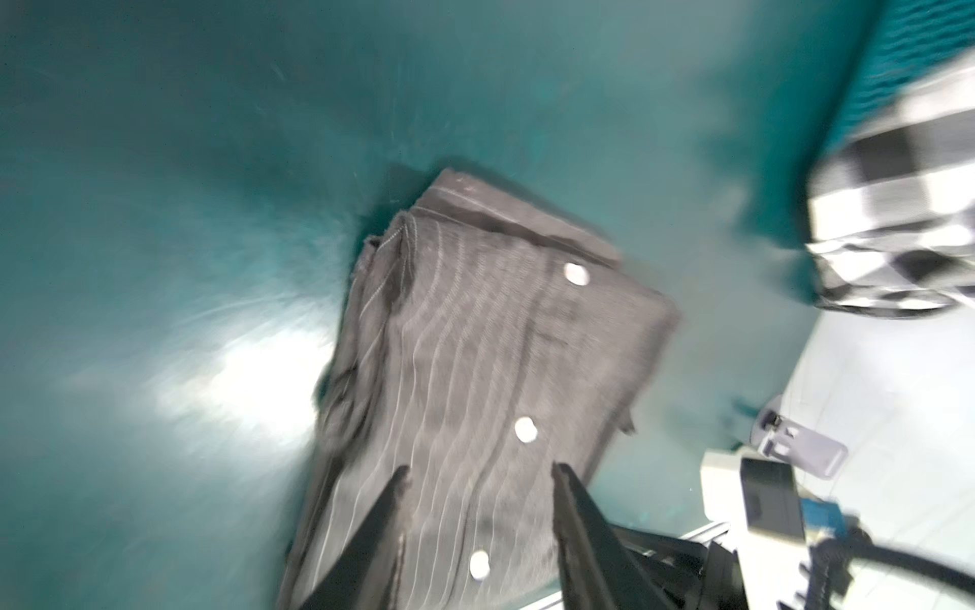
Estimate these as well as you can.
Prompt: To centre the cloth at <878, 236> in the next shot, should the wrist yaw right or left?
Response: right

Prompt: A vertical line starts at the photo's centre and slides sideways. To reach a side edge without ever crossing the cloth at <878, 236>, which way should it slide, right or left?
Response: left

